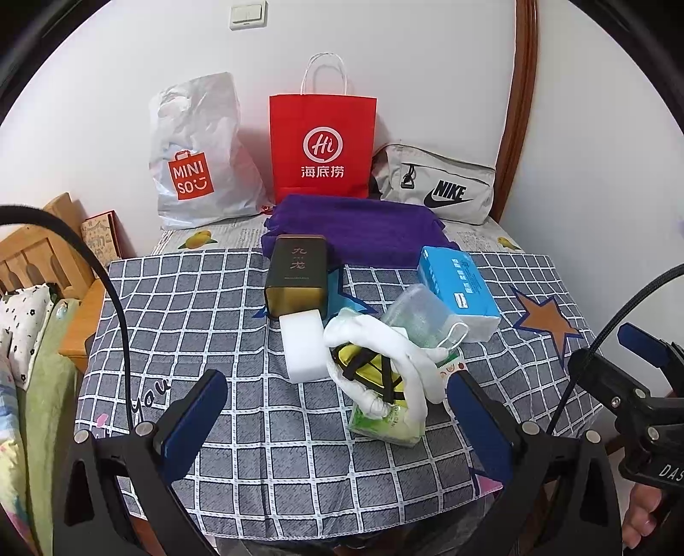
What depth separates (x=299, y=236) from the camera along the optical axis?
1.294ft

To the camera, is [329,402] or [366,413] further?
[329,402]

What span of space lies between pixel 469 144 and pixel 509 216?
287 mm

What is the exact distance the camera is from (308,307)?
343 mm

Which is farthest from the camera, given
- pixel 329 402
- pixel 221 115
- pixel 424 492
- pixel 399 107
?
pixel 399 107

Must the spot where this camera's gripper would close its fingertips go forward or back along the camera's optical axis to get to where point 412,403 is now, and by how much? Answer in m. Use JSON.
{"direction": "forward", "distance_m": 0.098}

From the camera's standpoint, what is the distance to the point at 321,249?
37.4 centimetres

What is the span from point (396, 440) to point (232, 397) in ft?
0.600

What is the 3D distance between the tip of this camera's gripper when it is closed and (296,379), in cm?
16.4

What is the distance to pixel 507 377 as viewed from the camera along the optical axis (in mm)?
293

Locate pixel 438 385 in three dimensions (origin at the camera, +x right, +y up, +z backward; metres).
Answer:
(0.100, -0.088, -0.236)

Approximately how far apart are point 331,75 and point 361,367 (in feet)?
2.173

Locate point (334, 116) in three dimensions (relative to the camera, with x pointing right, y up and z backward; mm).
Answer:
(-6, 379, -459)

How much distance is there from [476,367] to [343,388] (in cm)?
19.2

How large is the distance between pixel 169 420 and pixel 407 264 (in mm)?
433

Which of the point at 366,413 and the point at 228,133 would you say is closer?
the point at 366,413

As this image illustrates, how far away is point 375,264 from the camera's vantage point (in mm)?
447

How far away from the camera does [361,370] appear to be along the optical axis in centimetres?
26.2

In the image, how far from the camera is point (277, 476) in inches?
8.24

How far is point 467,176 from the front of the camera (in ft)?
1.876

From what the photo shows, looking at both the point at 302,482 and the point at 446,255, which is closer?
the point at 302,482

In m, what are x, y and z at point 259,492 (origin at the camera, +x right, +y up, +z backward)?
(-0.076, -0.189, -0.195)

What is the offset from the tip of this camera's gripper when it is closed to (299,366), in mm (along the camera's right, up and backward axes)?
(-40, -39, -140)

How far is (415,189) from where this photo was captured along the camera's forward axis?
574 millimetres

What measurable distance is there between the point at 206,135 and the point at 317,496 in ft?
1.857

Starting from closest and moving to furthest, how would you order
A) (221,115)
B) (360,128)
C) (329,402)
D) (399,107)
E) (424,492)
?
(424,492) → (329,402) → (221,115) → (360,128) → (399,107)

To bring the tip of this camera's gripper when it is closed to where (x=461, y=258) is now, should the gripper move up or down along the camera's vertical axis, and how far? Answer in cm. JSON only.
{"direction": "up", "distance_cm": 9.6}
